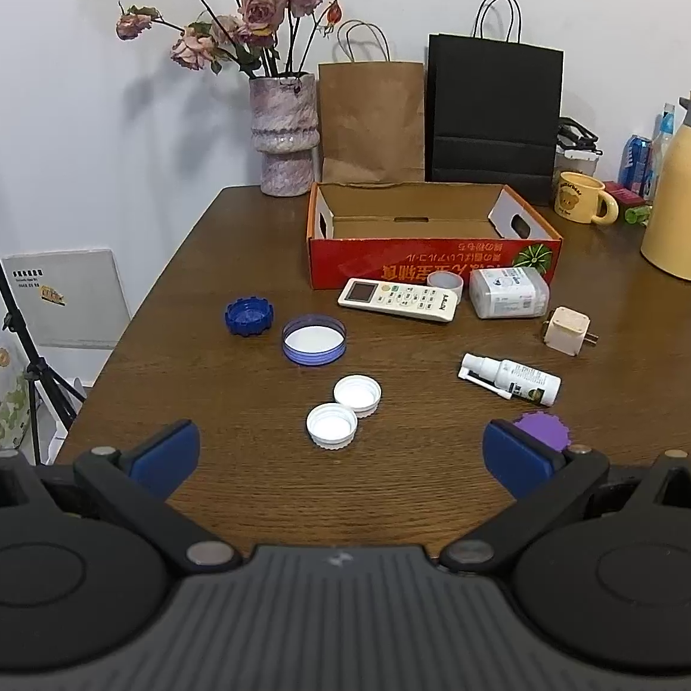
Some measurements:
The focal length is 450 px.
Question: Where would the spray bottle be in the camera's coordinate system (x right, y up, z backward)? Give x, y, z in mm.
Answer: [156, -61, -385]

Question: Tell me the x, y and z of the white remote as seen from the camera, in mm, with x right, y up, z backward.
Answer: [63, 16, -502]

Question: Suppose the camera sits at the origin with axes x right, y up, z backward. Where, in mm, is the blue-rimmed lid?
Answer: [-30, -27, -464]

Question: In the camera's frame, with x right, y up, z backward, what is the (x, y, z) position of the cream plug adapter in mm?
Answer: [240, -17, -432]

